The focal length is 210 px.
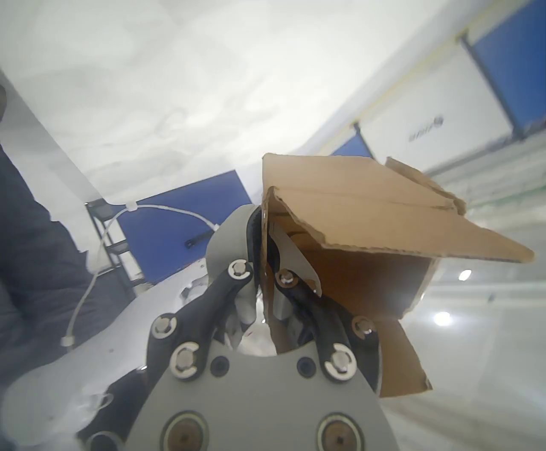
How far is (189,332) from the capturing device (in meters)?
0.068

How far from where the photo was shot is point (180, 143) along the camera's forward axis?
1.190ft

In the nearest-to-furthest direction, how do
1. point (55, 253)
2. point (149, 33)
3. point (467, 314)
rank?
1. point (149, 33)
2. point (55, 253)
3. point (467, 314)

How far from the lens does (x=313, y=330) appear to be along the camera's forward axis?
0.072 metres

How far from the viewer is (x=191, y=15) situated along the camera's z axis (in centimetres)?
17.5

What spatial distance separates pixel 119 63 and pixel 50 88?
67 millimetres

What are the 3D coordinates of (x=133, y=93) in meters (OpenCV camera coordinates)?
(-0.150, -0.151, 0.223)

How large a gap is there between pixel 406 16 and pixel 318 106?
22.4cm

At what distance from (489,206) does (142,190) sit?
5.352 meters

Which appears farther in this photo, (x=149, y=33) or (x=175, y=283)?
(x=175, y=283)

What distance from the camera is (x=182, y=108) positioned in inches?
11.23

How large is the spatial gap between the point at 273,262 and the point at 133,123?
284mm

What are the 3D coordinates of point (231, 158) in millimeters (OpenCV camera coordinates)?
(-88, -176, 534)

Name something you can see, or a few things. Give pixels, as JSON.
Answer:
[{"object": "carton", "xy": [361, 240]}]

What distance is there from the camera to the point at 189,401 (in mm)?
51

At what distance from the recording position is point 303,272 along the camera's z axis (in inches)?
3.99

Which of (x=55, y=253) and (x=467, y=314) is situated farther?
(x=467, y=314)

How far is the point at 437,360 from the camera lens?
3.415 metres
